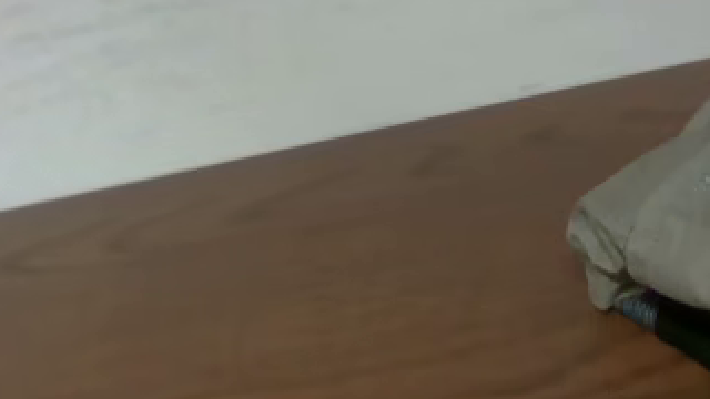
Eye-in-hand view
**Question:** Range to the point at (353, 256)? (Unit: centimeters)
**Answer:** 45.4 cm

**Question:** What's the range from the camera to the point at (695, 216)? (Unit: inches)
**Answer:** 10.3 in

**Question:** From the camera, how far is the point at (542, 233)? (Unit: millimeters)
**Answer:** 423 mm

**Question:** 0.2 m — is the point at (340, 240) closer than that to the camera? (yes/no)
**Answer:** no

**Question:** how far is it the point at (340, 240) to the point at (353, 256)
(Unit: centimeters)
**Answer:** 2.4 cm

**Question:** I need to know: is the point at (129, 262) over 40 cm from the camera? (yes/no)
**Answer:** yes

